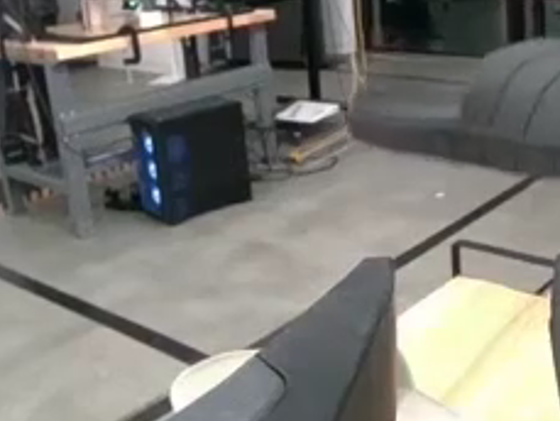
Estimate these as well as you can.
* **sensor-to-surface at (x=360, y=170) distance:** 4.10 meters
* **depth to the surface at (x=235, y=45):** 4.32 meters
* **closer to camera (the surface at (x=390, y=8) vs the surface at (x=189, y=270)):** the surface at (x=189, y=270)
* **closest to lens, the surface at (x=69, y=280) or the surface at (x=226, y=77):** the surface at (x=69, y=280)
